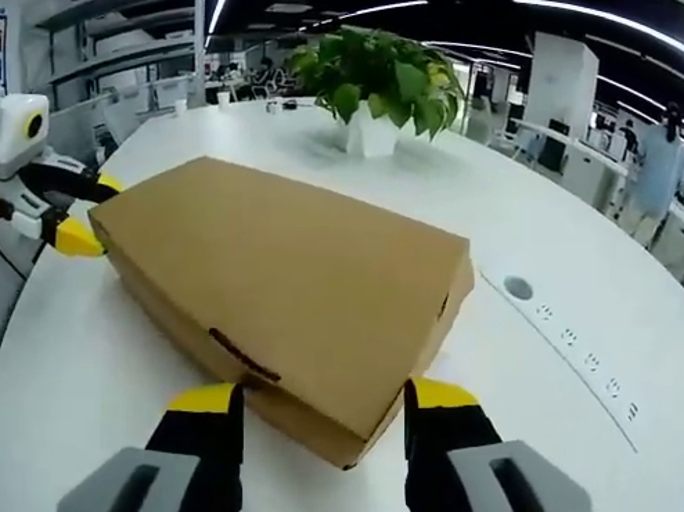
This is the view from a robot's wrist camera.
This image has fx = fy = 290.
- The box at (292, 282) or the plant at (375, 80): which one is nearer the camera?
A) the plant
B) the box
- B)
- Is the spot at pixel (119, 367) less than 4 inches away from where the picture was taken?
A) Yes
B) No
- B)
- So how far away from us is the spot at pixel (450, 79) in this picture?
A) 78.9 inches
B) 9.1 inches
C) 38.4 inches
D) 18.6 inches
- D)
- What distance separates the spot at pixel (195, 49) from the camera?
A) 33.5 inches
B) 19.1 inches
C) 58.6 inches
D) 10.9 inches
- C)
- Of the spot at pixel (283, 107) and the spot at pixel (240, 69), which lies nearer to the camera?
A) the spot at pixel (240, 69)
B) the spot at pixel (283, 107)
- B)
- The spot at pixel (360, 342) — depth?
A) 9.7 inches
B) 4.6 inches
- B)
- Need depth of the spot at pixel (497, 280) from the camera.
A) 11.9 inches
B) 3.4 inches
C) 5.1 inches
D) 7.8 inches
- A)
